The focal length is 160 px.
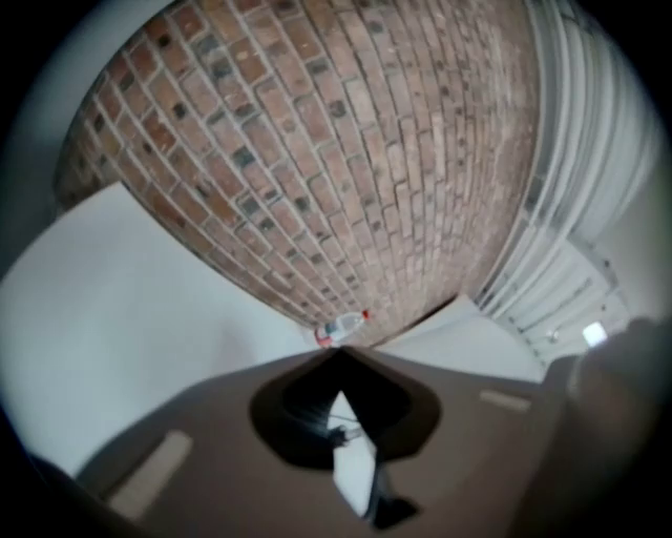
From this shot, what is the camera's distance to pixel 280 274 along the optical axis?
52.7 centimetres

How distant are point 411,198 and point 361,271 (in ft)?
1.12

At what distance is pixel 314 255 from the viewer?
521mm

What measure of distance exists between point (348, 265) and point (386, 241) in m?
0.17

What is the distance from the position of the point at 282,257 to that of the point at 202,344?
13.37 inches

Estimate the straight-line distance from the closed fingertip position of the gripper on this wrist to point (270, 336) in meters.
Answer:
0.31

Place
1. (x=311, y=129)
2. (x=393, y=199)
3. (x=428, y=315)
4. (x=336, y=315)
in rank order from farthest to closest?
(x=428, y=315) > (x=336, y=315) > (x=393, y=199) > (x=311, y=129)

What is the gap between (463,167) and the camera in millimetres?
444

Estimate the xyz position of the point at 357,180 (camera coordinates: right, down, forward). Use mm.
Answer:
(54, -240, 394)

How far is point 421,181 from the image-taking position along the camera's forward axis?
0.45 meters

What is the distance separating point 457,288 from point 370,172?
1.46 metres

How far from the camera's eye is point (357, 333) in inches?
44.49

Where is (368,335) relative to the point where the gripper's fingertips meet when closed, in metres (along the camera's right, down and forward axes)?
(0.245, 0.503, 1.131)

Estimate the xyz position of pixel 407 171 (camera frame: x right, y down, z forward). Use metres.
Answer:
(0.213, -0.294, 0.413)

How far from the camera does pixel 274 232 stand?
420mm

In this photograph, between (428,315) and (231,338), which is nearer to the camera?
(231,338)

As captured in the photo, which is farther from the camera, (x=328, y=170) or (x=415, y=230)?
(x=415, y=230)

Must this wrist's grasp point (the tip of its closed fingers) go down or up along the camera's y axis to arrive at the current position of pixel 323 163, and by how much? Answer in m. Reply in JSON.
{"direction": "up", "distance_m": 0.308}

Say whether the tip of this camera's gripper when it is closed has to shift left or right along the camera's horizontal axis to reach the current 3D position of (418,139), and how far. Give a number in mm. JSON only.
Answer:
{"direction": "right", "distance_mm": 223}

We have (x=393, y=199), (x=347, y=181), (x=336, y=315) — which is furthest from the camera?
(x=336, y=315)

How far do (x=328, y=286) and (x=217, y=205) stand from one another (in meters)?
0.47

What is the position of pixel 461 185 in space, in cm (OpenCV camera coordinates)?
(50.2, -33.8, 50.0)

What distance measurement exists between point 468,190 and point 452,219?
149 millimetres

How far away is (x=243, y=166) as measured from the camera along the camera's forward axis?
0.28 metres

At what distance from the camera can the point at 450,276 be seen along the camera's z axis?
1041mm

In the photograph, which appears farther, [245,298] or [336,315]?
[336,315]

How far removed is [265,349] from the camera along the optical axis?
304 mm
